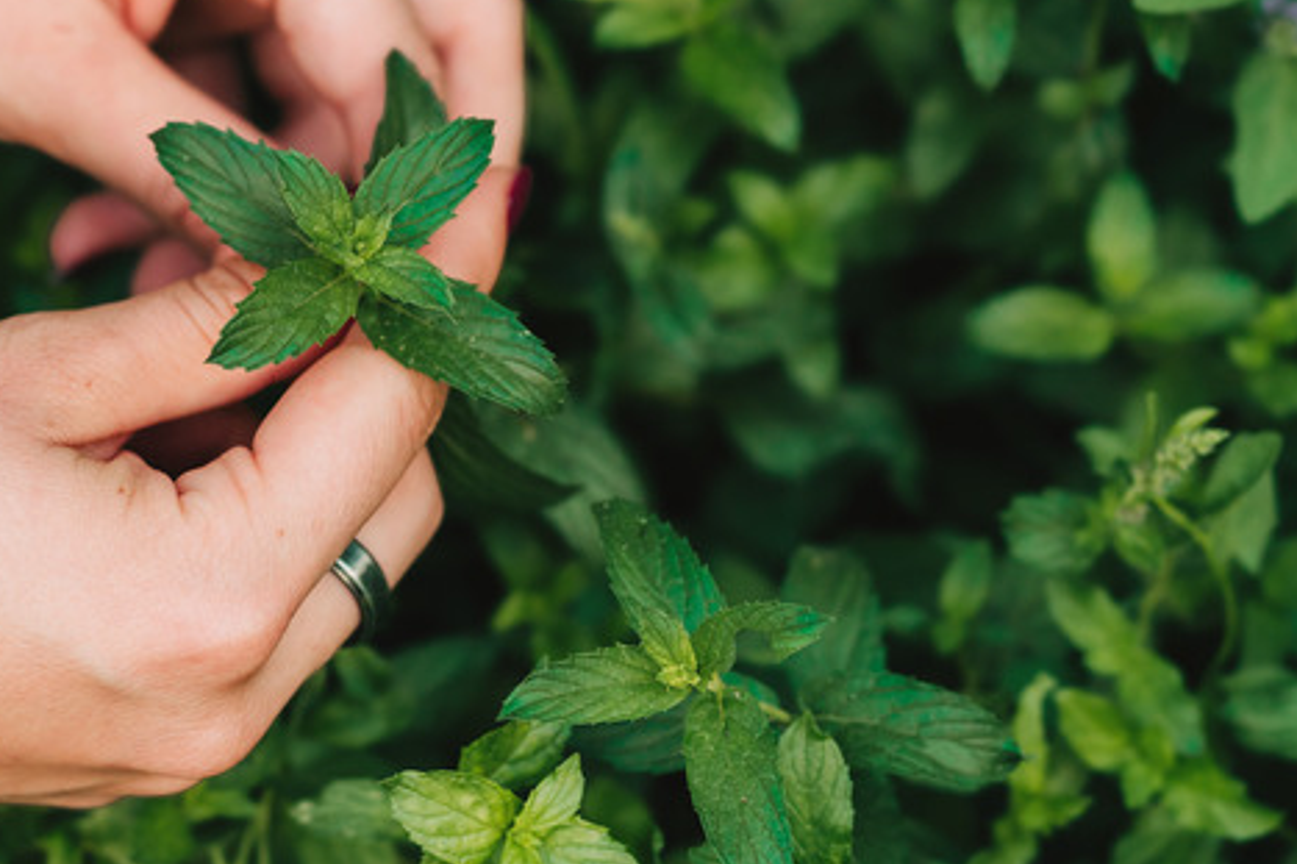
What would the mint sprig at (362, 248) measure tip to tip?
A: 7.5 in
B: 3.6 in
C: 15.7 in
Answer:
B
what depth is the green leaf at (740, 798) at
A: 16.7 in
B: 8.2 in
C: 34.0 in
Answer:
A
